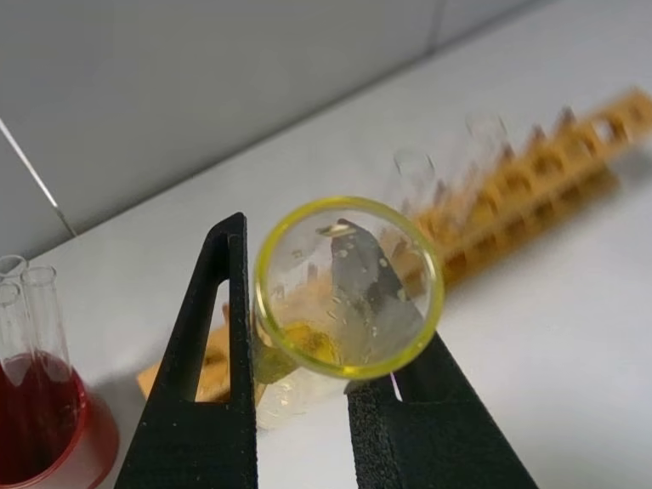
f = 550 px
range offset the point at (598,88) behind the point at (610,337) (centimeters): 14
